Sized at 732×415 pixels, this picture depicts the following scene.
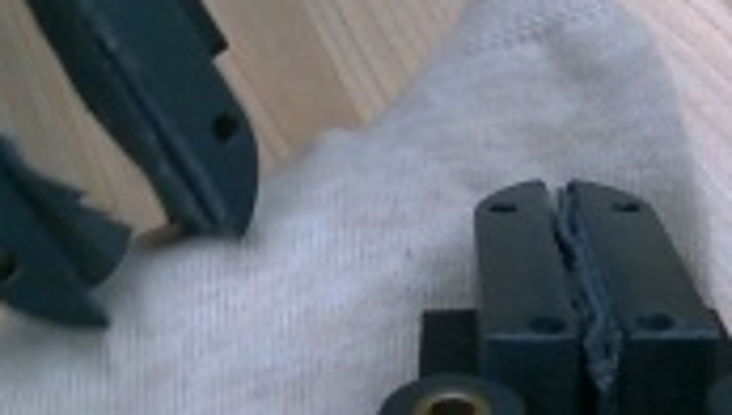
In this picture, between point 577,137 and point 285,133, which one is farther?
point 285,133

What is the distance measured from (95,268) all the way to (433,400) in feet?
0.14

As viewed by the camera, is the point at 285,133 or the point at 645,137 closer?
the point at 645,137

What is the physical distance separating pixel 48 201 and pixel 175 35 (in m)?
0.02

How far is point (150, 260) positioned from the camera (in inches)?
3.81

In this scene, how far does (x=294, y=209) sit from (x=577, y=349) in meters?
0.04

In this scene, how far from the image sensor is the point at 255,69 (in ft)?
0.55

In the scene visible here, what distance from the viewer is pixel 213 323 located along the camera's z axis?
3.64 inches

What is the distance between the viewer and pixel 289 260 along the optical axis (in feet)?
0.30

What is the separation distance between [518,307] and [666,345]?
0.038 feet

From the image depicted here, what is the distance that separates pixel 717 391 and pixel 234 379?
0.154 feet

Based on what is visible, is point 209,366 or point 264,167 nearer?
point 209,366

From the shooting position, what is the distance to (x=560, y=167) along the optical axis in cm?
9.1

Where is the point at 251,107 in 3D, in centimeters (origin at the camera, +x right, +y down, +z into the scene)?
(-1.9, -1.7, 16.4)

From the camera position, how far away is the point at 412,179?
9.3cm

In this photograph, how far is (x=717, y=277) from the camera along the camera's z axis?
130 mm

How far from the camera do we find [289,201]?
0.10 metres

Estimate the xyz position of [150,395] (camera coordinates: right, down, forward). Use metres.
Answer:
(-0.020, 0.018, 0.092)

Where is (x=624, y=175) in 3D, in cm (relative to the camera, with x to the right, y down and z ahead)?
(2.6, -0.3, 9.0)

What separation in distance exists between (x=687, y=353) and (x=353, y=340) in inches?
1.44

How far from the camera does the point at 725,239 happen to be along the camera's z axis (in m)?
0.13
